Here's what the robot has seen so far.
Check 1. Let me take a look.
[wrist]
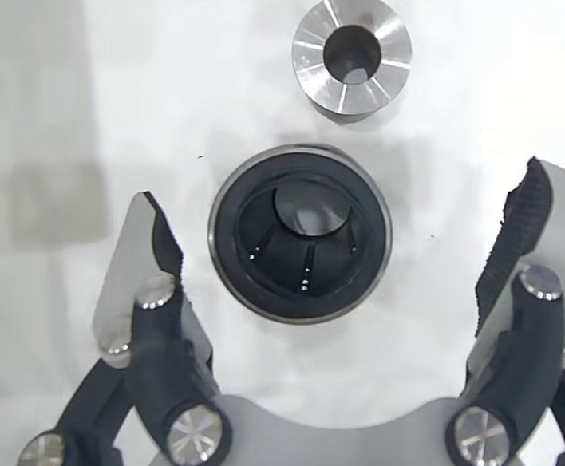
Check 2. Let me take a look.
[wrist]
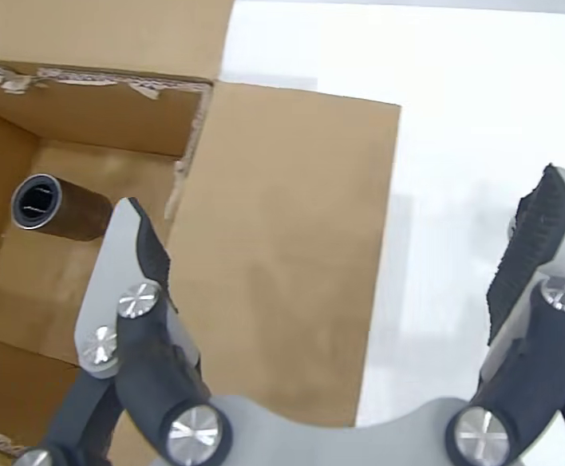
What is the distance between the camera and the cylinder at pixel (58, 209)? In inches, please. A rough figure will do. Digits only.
14

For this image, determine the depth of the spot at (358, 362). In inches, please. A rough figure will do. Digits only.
7

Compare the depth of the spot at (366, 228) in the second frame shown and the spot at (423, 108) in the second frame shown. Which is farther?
spot at (423, 108) in the second frame shown

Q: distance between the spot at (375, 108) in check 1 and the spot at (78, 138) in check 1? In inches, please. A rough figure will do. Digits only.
5

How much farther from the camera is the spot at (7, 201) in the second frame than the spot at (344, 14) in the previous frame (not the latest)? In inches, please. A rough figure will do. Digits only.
14

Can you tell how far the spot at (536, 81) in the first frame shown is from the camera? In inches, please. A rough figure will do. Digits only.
6

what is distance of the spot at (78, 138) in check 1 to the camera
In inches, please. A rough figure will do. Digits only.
7

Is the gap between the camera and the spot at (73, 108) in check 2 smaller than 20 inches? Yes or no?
Yes

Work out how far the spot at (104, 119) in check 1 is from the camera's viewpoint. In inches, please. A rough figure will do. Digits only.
7

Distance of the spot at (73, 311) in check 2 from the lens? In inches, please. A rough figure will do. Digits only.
16

